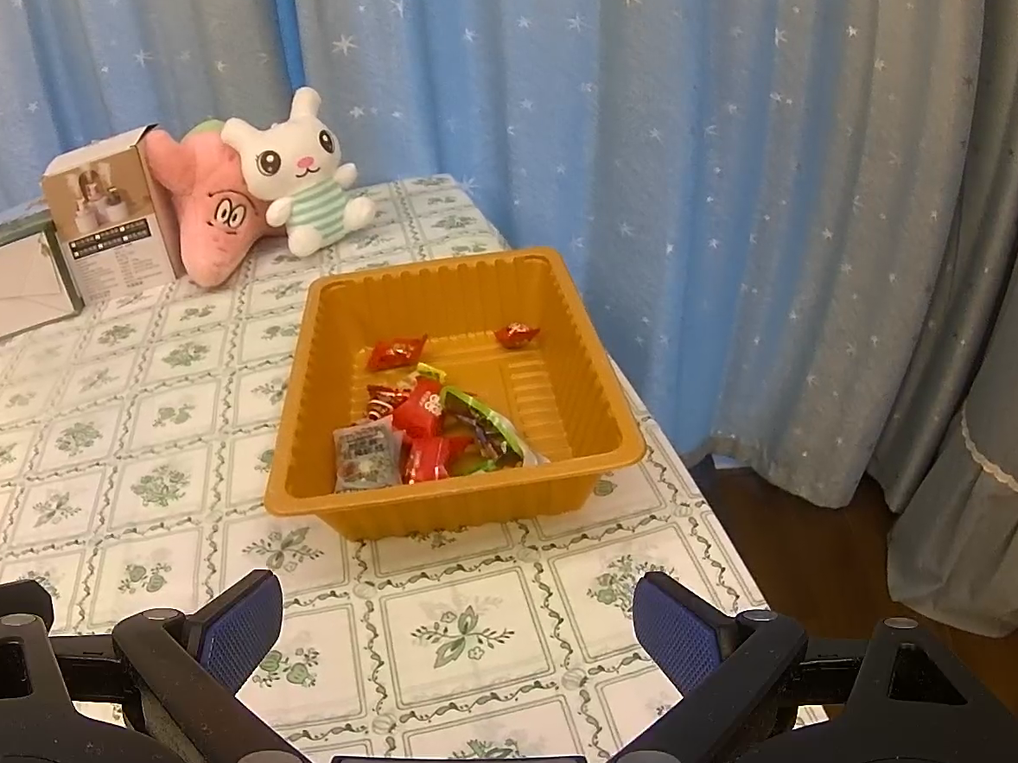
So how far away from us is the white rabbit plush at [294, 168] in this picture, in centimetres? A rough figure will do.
66 centimetres
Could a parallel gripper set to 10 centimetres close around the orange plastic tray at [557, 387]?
no
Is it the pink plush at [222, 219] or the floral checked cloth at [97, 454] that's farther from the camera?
the pink plush
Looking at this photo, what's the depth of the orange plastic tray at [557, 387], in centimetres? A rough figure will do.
49 centimetres
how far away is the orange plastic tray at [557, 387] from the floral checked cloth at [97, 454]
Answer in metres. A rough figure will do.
0.39 metres
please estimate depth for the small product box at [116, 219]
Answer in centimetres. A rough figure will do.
67 centimetres
